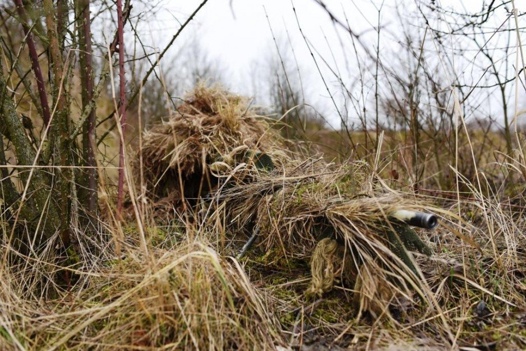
Between the point at (61, 234) and the rifle muzzle, the lens is nearest to the rifle muzzle.
The camera's distance to the point at (256, 273) comes out to 1.29 m.
For the point at (295, 285) versus the point at (179, 291), closer to the camera is the point at (179, 291).
The distance separating the point at (295, 285) and the rifle muzzle at (416, 218) is roughly 0.37 m.
